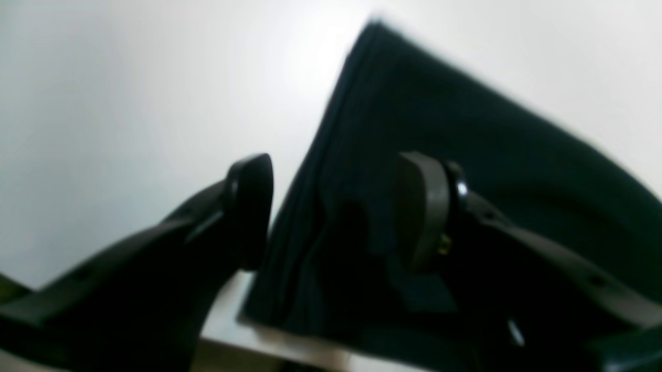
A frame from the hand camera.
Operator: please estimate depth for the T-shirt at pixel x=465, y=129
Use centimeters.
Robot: 16.8 centimeters.
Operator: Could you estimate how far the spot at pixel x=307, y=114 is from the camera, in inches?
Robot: Its depth is about 6.1 inches.
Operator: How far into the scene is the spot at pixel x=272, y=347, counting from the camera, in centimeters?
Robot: Looks like 14.8 centimeters.
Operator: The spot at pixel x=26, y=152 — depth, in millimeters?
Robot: 124 millimeters from the camera.
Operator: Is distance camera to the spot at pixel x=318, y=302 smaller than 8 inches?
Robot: yes
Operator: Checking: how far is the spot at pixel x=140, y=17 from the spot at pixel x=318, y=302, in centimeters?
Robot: Somewhere around 17.2 centimeters.
